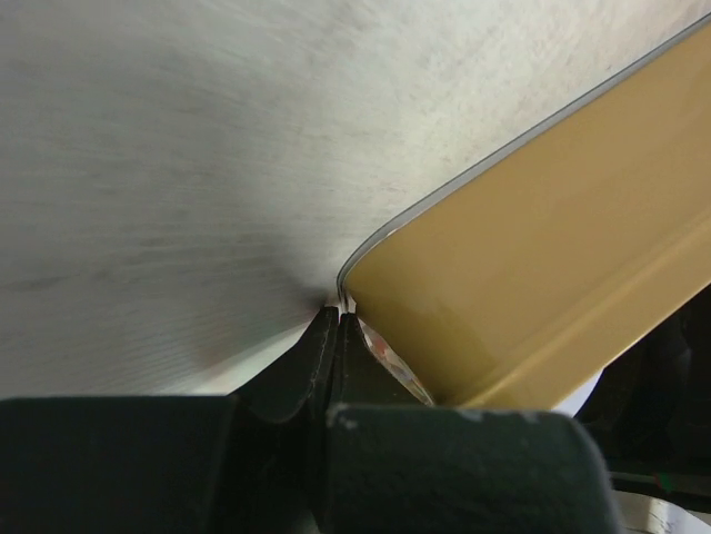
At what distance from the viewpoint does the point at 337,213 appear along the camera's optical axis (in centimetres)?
8.5

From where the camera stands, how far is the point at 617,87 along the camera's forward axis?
0.388 ft

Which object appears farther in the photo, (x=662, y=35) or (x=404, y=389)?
(x=662, y=35)

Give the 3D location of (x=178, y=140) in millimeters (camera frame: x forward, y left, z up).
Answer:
(44, 18, 13)

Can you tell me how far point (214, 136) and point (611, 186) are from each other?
0.10 metres

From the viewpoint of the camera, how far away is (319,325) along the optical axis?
12.4cm

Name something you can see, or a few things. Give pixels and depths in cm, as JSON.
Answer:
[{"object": "tin", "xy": [534, 245], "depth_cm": 10.5}]

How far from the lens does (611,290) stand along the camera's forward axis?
99 mm

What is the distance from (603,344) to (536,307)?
0.02 m

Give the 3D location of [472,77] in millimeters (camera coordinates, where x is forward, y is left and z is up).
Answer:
(72, -20, 32)

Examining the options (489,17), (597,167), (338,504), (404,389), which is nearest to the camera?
(338,504)

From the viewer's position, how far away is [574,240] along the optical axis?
0.10 meters

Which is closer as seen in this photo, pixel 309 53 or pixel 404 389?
pixel 309 53

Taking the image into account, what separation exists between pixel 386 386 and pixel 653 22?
10.8 centimetres

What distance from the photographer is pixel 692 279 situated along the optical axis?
0.325ft

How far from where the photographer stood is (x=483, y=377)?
97 mm

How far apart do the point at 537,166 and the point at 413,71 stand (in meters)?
0.07

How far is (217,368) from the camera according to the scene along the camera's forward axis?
0.413 feet
